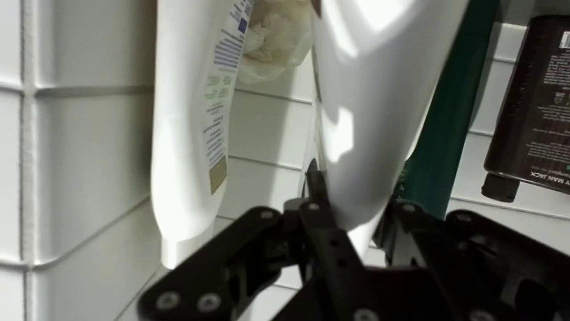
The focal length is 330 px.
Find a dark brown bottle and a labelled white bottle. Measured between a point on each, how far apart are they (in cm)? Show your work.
Dark brown bottle: at (534, 111), depth ≈ 27.1 cm
Labelled white bottle: at (189, 125), depth ≈ 16.9 cm
Gap across the image ≈ 25.8 cm
Depth gap = 27.1 - 16.9 = 10.2 cm
Total distance = √(gap across the image² + depth gap²) = √(25.8² + 10.2²) = 27.7 cm
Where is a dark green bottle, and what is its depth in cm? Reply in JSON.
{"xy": [449, 115], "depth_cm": 25.9}
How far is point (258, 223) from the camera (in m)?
0.11
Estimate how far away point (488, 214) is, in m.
0.35
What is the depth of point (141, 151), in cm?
19.9
